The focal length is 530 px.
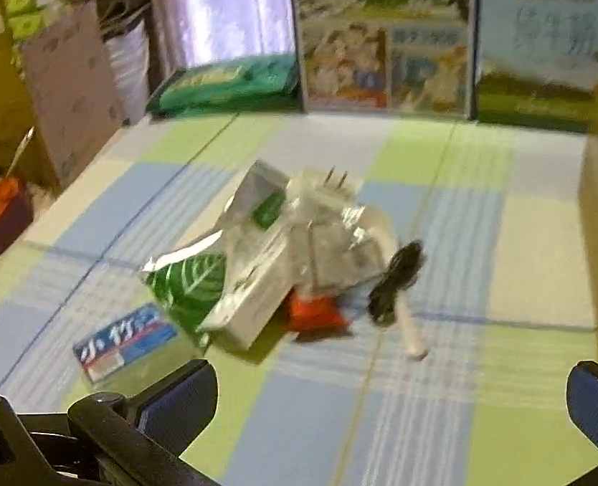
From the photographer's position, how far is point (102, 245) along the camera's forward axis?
0.531 meters

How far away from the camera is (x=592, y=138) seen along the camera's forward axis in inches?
16.26

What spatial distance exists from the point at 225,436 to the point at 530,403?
0.206m

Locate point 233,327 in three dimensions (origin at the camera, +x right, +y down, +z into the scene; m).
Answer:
(-0.047, 0.059, 0.374)

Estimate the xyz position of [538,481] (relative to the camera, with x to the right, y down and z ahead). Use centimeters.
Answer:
(13.9, 14.6, 27.8)

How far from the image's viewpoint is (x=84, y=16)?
1313mm

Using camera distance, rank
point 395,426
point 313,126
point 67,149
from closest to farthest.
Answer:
point 395,426, point 313,126, point 67,149

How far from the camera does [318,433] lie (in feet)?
1.100

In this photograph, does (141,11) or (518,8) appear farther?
(141,11)

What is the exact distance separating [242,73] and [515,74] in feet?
1.171

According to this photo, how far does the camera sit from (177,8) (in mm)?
1609

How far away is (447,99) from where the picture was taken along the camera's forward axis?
0.621 m

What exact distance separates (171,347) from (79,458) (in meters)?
0.305

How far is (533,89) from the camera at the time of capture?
0.569 metres

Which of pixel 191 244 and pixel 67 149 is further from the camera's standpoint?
pixel 67 149

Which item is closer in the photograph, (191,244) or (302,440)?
(302,440)

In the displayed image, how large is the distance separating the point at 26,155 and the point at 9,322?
34.67 inches

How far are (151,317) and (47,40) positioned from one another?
3.530 feet

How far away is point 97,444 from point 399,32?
601 mm

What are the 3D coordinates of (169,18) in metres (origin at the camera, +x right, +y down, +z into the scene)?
(-0.447, -0.727, 1.627)

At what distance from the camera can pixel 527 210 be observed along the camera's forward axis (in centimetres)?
48.5

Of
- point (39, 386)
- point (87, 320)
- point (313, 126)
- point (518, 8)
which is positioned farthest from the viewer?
point (313, 126)

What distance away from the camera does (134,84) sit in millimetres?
1611
